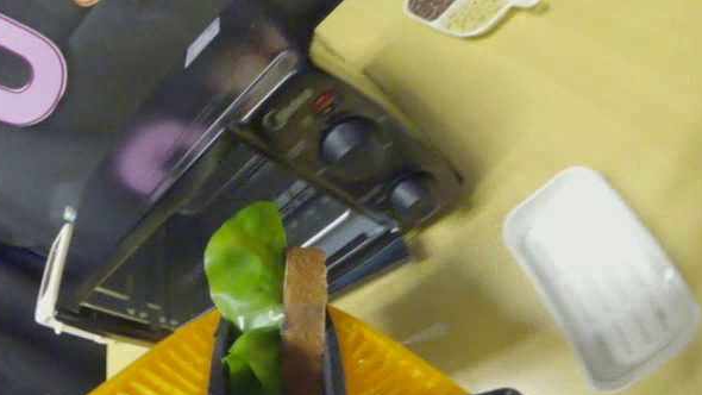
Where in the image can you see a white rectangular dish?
(602, 278)

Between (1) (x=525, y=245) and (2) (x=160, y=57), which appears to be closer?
(1) (x=525, y=245)

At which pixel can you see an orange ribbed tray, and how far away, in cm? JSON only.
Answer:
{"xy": [388, 375], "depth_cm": 9.8}

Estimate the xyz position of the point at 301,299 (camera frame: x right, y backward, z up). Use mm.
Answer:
(-15, -124, -39)

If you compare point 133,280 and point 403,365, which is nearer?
point 403,365

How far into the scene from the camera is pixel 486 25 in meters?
0.345

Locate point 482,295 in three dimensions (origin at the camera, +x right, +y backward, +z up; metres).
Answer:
(0.096, -0.263, -0.081)

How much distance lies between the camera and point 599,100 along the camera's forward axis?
0.254 m

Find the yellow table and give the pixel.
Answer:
(650, 69)

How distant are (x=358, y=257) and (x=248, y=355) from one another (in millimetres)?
198

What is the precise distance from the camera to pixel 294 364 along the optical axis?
0.358 feet

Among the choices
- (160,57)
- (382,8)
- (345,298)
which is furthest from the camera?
(160,57)

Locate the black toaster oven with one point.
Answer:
(244, 165)

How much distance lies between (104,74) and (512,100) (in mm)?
628

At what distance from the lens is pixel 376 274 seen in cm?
29.8

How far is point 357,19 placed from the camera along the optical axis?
51.4 cm

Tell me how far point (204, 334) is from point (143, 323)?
0.247 m

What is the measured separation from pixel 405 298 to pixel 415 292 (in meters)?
0.010

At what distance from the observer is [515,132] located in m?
0.299

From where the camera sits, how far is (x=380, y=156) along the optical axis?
213 mm

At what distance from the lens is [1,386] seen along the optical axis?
18.85 inches

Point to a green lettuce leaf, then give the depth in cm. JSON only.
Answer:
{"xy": [244, 268], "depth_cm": 13.0}
